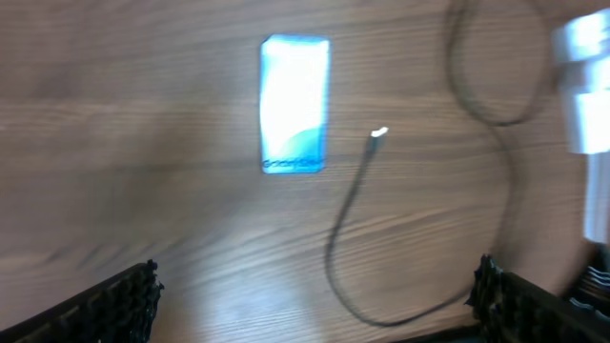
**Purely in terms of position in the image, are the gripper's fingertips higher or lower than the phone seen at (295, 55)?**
lower

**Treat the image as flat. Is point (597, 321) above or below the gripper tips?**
below

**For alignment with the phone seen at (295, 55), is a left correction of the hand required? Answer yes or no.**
yes

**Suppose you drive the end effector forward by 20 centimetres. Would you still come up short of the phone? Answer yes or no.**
yes

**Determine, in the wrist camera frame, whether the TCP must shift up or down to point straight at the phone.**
up

